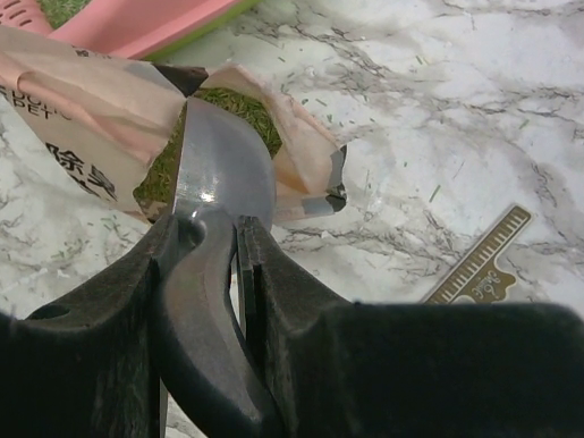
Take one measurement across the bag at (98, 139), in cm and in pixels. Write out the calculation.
Real size ~ 7.5 cm
Endpoints: (88, 191), (114, 57)
Size in pixels = sqrt((114 - 88)**2 + (191 - 57)**2) = 136 px
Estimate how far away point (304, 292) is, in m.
0.084
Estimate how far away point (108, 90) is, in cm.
21.3
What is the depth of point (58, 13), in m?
0.477
